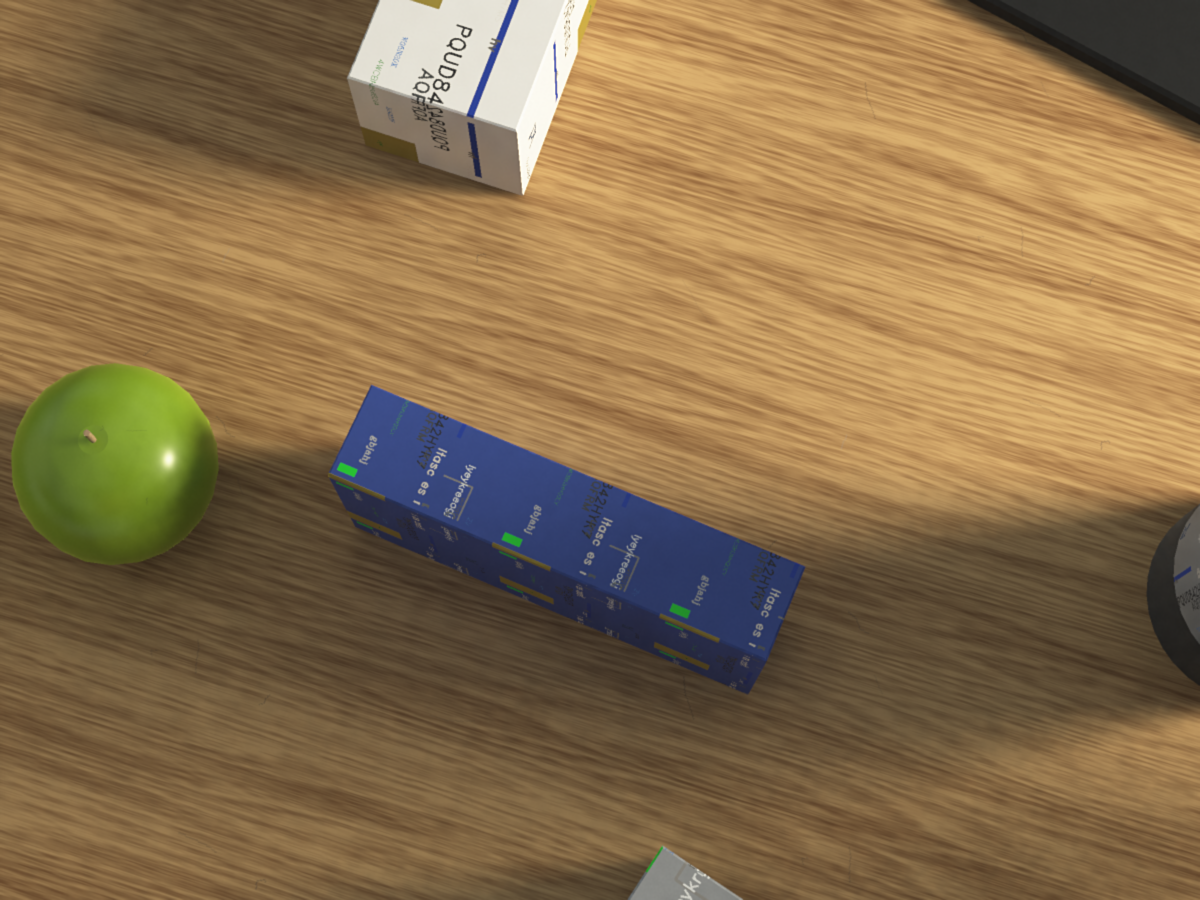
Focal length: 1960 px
> I'd like the distance from the camera to the box at <563, 539>. Use inches. Tell me briefly.
About 28.8 in from the camera.
> How far away does pixel <25, 302> sit from the point where this was shot (inches)? Tell me briefly.
Roughly 33.5 in from the viewpoint.
> How far is pixel <760, 307> from where the picture was taken (inches)? Tell me briefly.
Roughly 33.5 in from the viewpoint.
> Of pixel <517, 500> and pixel <129, 89>, which sits deeper in the scene? Tell me briefly.
That would be pixel <129, 89>.
> Let me know whether pixel <371, 412> is farther from the camera than 20 in. Reply YES or NO.
YES
> Need depth of pixel <384, 119> from the camera. Use inches. Tell me briefly.
Looks like 32.8 in.
> Need depth of pixel <848, 59> from the camera. Use inches. Tell me briefly.
Pixel <848, 59> sits about 34.7 in away.
